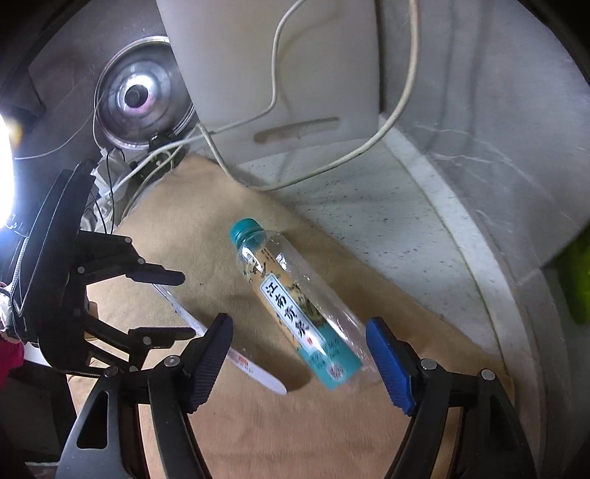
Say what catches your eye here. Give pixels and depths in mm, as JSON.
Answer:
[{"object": "white panel", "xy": [277, 74], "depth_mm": 230}, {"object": "round metal dish", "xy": [140, 95], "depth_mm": 312}]

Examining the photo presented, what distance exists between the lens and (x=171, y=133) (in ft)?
1.423

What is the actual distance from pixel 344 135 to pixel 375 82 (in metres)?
0.110

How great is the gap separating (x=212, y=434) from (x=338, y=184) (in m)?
0.328

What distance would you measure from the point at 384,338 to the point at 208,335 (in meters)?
0.079

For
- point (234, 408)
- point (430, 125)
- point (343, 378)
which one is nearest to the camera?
point (343, 378)

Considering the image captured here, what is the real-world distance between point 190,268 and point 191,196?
12.3 centimetres

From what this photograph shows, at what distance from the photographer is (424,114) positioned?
8.29 inches

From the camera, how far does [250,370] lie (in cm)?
17.4

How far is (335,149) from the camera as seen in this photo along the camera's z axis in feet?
1.103

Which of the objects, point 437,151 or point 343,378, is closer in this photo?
point 343,378

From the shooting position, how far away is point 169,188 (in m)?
0.321

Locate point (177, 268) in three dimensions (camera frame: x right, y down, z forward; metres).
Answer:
(-0.146, 0.016, 0.249)

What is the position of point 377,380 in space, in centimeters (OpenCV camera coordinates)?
(6.8, 10.4, 16.1)

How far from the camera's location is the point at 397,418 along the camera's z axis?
0.138 m

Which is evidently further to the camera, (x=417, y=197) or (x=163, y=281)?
(x=417, y=197)

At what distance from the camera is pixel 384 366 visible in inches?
3.36

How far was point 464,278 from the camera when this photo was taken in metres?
0.203
